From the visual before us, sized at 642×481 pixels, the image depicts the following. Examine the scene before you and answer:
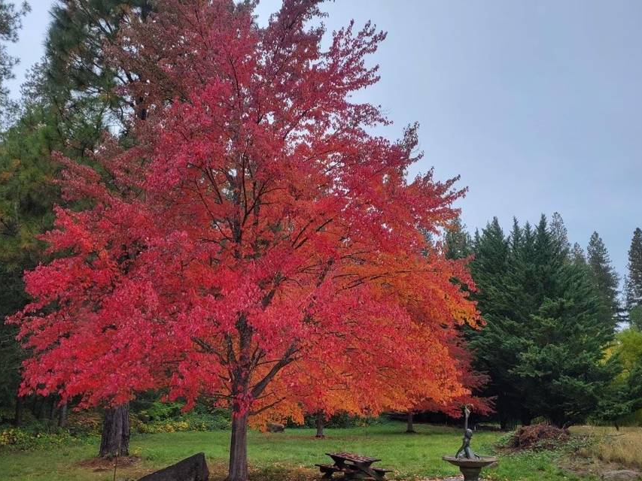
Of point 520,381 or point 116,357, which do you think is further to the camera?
point 520,381

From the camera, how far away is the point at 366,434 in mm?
26192

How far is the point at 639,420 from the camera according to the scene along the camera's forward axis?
29649 mm

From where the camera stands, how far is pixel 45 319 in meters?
8.65

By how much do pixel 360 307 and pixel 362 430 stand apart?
77.8ft

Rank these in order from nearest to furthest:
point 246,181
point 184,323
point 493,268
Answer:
point 184,323, point 246,181, point 493,268

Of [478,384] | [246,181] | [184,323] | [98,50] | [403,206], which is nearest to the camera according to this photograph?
[184,323]

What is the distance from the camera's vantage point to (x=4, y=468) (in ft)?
44.2

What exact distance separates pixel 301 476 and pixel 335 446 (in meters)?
8.76

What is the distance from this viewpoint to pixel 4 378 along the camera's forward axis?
17.1 meters

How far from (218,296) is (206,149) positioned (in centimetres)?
261

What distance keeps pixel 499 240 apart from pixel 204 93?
30.4m

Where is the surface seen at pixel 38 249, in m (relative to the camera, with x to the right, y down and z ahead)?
(-7.59, 0.25, 13.38)

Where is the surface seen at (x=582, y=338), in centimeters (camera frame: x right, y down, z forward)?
(1422, 535, 2628)

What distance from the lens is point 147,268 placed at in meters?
8.01

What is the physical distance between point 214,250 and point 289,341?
1958 mm

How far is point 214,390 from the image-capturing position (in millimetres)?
9104

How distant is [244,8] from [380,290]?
9.80 metres

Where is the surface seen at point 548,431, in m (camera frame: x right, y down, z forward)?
(6.83, 5.76, 14.54)

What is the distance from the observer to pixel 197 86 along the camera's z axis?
9.68 m

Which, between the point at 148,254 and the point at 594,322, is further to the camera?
the point at 594,322

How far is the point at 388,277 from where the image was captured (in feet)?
29.5
